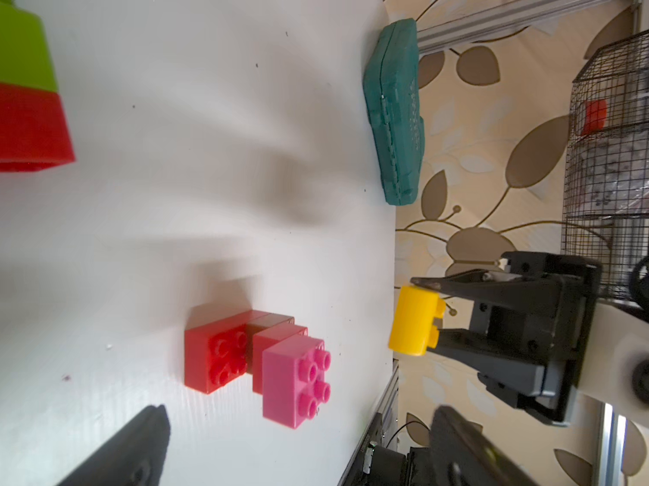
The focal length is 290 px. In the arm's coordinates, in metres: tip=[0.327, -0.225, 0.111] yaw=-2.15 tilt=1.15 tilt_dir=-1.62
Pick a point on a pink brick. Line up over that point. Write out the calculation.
Pink brick: at (296, 361)
Where the gripper would land: (124, 370)
Gap right in the image ≈ 0.034 m
Gap up in the image ≈ 0.005 m
Image right, in the arm's axes = (cos(yaw), sin(yaw)) = (cos(-2.15), sin(-2.15)) = (-0.547, -0.837)
Image up, in the arm's axes = (-sin(yaw), cos(yaw)) = (0.837, -0.547)
Move = gap right · image right + gap up · image up = 0.034 · (-0.547, -0.837) + 0.005 · (0.837, -0.547) = (-0.014, -0.031) m
New position = tip + move = (0.327, -0.225) + (-0.014, -0.031) = (0.313, -0.256) m
Distance to move = √((-0.014)² + (-0.031)²) = 0.034 m
Lined up before moving (within 0.02 m)? 0.034 ≥ 0.02, so no
